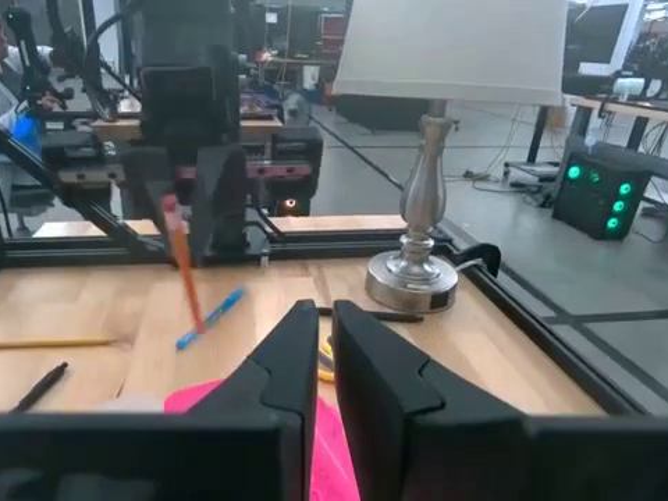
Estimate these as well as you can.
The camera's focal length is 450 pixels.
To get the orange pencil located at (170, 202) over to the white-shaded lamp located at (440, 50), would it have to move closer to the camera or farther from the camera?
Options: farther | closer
farther
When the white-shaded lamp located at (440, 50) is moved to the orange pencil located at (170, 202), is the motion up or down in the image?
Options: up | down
down
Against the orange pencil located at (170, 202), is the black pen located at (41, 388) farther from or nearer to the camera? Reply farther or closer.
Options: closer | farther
farther
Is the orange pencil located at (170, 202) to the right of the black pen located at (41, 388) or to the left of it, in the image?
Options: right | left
right
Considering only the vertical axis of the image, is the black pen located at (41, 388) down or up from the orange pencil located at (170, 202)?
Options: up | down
down
